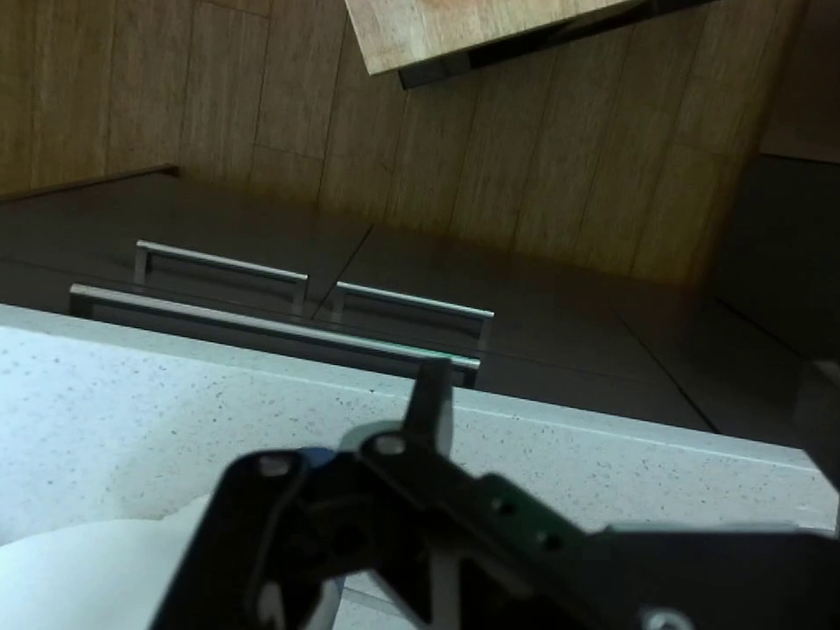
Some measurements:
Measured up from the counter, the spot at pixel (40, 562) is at 0.030m.
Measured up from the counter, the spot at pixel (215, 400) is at 0.000m.
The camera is 0.445m above the counter.
